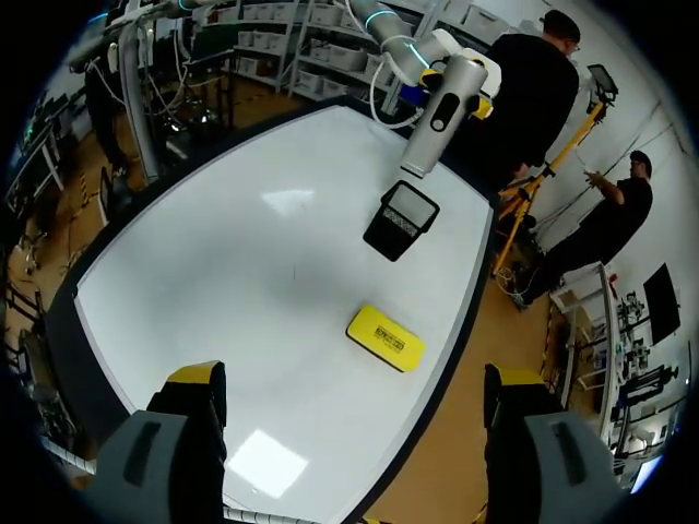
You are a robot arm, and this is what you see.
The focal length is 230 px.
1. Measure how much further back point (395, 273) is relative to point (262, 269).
6.1 centimetres
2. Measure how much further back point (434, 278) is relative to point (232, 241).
7.6 centimetres
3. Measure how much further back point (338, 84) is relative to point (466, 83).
150.9 centimetres
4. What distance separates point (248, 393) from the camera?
23.6 centimetres
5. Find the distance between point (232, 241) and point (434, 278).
34.6 centimetres
